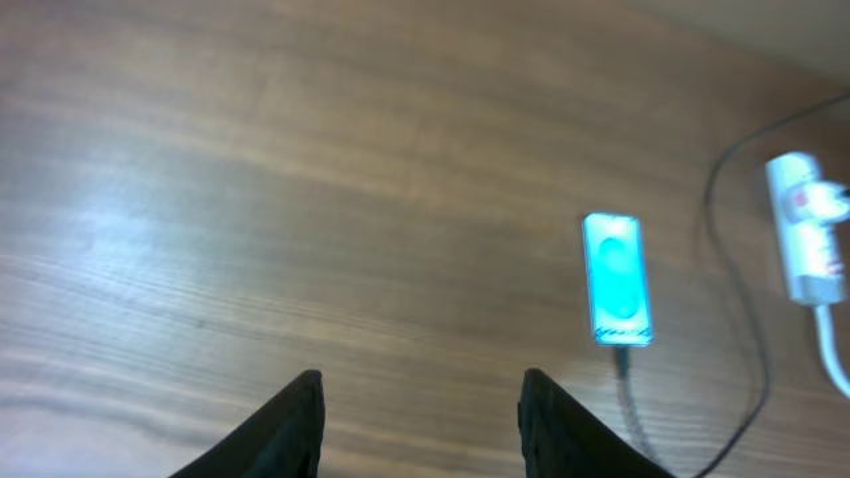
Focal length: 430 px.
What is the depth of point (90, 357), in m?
0.333
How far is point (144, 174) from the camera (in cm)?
38.0
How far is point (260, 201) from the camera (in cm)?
40.2
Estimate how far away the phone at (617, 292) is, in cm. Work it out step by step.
True size ≈ 14.8 cm
Edge pixels: (609, 214), (624, 346)
Size in the image = sqrt((624 - 609)^2 + (346 - 214)^2) = 133 px
Depth = focal length * true size / size in the image = 430 * 14.8 / 133 = 47.8 cm
